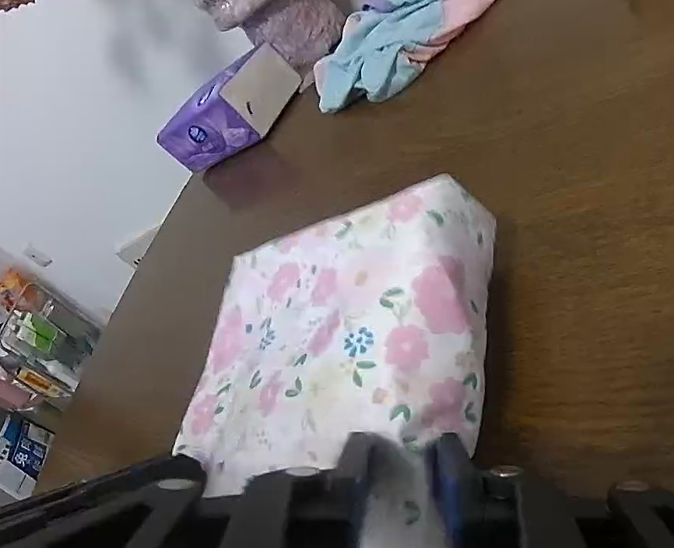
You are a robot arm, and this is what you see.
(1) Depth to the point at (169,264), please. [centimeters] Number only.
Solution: 54.7
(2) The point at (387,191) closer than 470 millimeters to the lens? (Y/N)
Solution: Y
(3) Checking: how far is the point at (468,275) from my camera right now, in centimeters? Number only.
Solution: 19.5
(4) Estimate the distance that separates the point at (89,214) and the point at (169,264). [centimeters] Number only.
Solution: 93.8
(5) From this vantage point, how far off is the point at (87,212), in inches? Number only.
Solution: 53.1
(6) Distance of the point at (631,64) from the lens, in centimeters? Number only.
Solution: 26.8
